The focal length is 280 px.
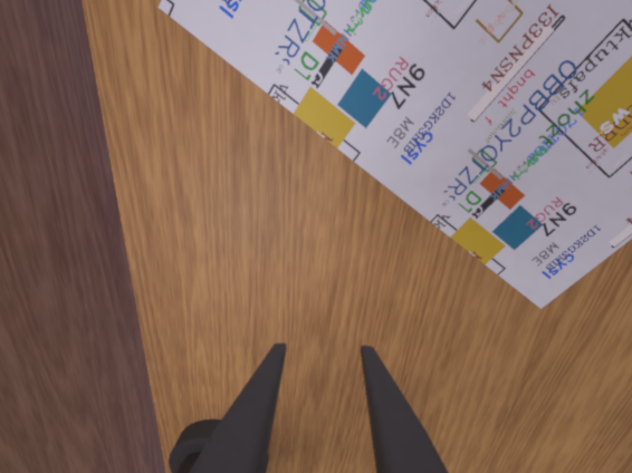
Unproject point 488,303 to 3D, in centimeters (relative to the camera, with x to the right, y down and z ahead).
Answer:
(12.1, 4.8, 19.5)

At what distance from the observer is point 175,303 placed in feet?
0.709

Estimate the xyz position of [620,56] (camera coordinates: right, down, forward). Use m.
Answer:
(0.154, -0.091, 0.141)

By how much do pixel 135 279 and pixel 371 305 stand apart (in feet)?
0.577

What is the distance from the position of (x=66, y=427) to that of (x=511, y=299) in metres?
0.727

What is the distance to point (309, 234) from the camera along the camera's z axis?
188 mm

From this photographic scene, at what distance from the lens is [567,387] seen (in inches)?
8.45

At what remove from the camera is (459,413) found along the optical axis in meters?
0.233

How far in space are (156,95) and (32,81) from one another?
0.402 m

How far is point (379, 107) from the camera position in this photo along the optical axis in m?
0.158

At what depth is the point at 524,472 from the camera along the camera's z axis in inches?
9.91

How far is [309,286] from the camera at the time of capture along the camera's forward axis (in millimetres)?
201

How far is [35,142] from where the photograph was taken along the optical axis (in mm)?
409

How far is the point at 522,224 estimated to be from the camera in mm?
174

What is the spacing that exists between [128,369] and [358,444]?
63.5 cm

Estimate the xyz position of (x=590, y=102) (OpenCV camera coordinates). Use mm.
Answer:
(146, -71, 149)

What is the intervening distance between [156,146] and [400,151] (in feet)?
0.485
